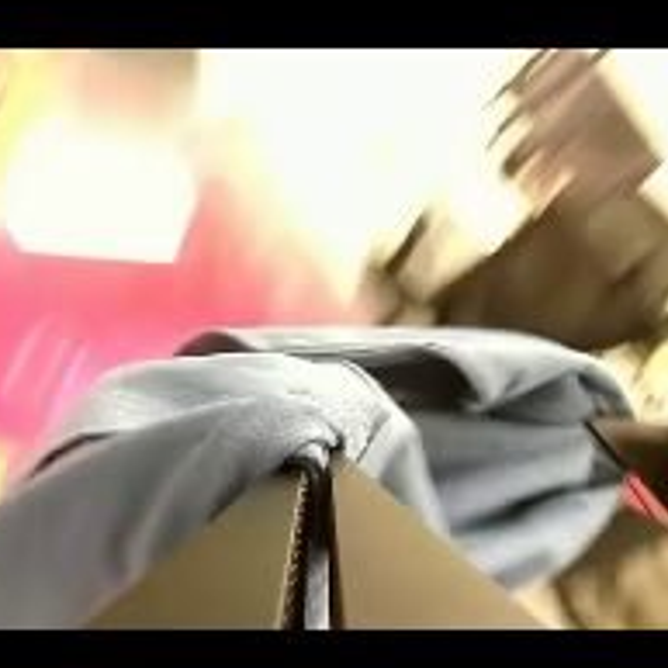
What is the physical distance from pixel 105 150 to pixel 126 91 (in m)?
0.168

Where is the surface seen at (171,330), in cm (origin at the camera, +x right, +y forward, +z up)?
(-17.1, 87.2, 0.4)

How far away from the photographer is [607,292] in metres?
1.925

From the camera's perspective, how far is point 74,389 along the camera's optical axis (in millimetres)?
722

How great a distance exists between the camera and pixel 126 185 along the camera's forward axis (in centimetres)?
99.3

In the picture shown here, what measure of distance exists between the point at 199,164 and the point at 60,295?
440 millimetres

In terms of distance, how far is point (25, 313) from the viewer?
73.0 cm

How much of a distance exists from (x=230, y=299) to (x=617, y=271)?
1.200 meters

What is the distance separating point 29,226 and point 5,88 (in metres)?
0.214

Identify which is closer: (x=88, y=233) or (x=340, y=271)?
(x=88, y=233)

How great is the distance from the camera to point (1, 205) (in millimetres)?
801

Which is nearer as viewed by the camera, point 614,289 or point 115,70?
point 115,70

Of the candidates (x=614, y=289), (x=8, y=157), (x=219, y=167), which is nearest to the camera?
(x=8, y=157)

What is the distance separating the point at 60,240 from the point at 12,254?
0.074 meters

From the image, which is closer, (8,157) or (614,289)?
(8,157)

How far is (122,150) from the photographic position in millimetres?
1035

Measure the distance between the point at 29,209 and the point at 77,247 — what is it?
5.9cm

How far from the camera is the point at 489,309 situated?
2.042 metres

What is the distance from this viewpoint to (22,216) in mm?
814

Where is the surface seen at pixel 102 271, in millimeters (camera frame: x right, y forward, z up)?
(-239, 852, 64)

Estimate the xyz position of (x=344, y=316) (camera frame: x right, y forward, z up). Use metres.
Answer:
(0.015, 1.197, 0.025)

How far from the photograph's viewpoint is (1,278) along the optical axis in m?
0.737

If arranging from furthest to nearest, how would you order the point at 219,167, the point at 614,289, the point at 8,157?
the point at 614,289, the point at 219,167, the point at 8,157
